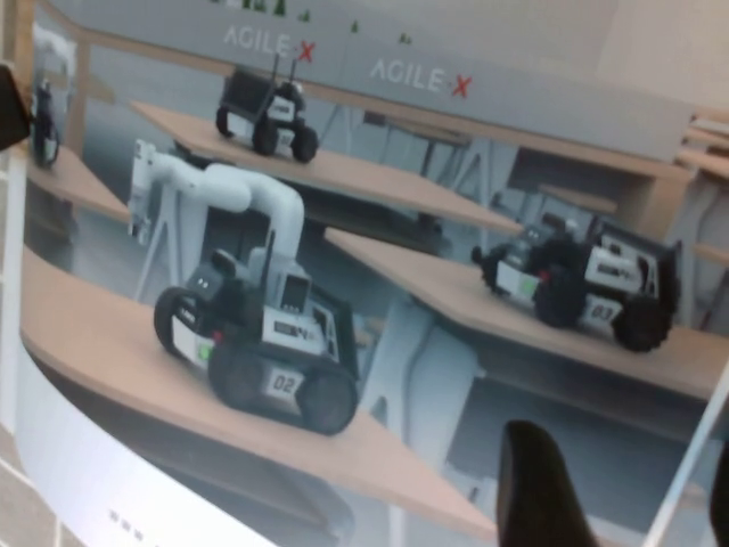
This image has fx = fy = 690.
Operator: Camera-to-pixel (306, 227) range in inches? Reply in plain English.
Robot: 6.3 in.
Operator: Quick one: depth of pixel (476, 414) in inches? Reply in plain English.
Robot: 5.8 in, roughly.
Operator: Is pixel (549, 95) nearer to the camera than pixel (197, 75), or the other way round? Reply in plain English.
Robot: The closer one is pixel (549, 95).
Operator: Report the depth value at pixel (688, 507). Report lengths in inches. Reply in plain English.
Robot: The camera is 5.1 in from pixel (688, 507).
